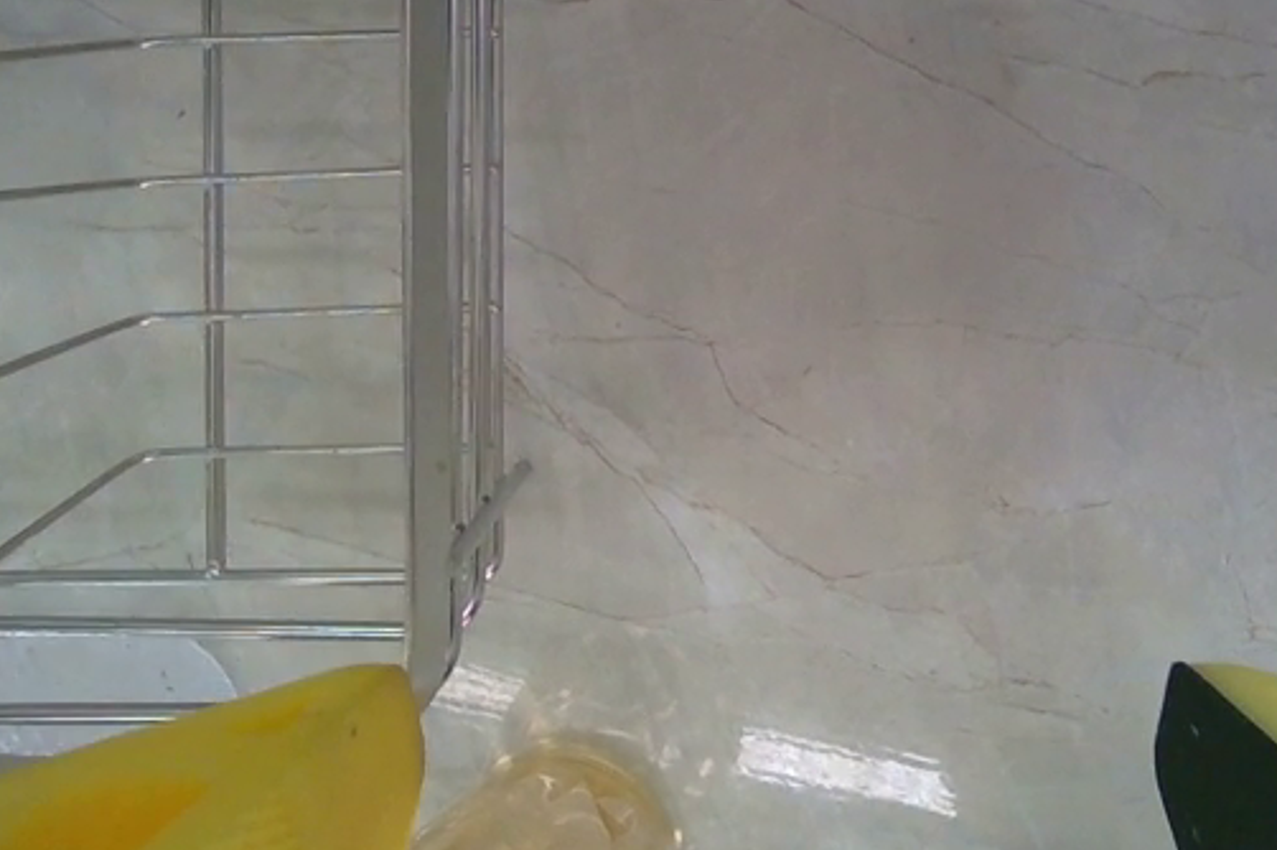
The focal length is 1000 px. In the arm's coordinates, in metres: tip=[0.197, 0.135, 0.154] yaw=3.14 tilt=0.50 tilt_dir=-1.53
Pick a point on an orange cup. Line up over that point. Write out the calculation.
Orange cup: pixel (532, 846)
Spot straight below the gripper: (804, 515)
Offset right in the image ≈ -0.052 m
Offset up in the image ≈ -0.055 m
Image right, in the arm's axes = (cos(yaw), sin(yaw)) = (cos(3.14), sin(3.14)) = (-1.000, 0.002)
Image up, in the arm's axes = (-sin(yaw), cos(yaw)) = (-0.002, -1.000)
Move = offset right × image right + offset up × image up = -0.052 × (-1.000, 0.002) + (-0.055) × (-0.002, -1.000) = (0.052, 0.055) m
Target = tip + move = (0.197, 0.135) + (0.052, 0.055) = (0.249, 0.190) m
Length of the move = √(0.052² + 0.055²) = 0.076 m
Lined up already (within 0.02 m)? 0.076 ≥ 0.02, so no
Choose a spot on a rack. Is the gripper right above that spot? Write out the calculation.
Rack: pixel (443, 235)
Spot straight below the gripper: (804, 515)
Offset right in the image ≈ -0.045 m
Offset up in the image ≈ 0.051 m
Image right, in the arm's axes = (cos(yaw), sin(yaw)) = (cos(3.14), sin(3.14)) = (-1.000, 0.002)
Image up, in the arm's axes = (-sin(yaw), cos(yaw)) = (-0.002, -1.000)
Move = offset right × image right + offset up × image up = -0.045 × (-1.000, 0.002) + 0.051 × (-0.002, -1.000) = (0.045, -0.051) m
Target = tip + move = (0.197, 0.135) + (0.045, -0.051) = (0.242, 0.084) m
Length of the move = √(0.045² + (-0.051)²) = 0.068 m
Lined up (within 0.02 m)? 0.068 ≥ 0.02, so no
